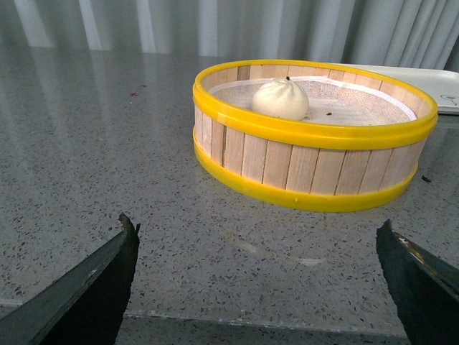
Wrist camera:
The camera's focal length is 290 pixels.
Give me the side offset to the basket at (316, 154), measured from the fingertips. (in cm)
right by 5.0
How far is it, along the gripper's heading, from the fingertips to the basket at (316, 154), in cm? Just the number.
9.6
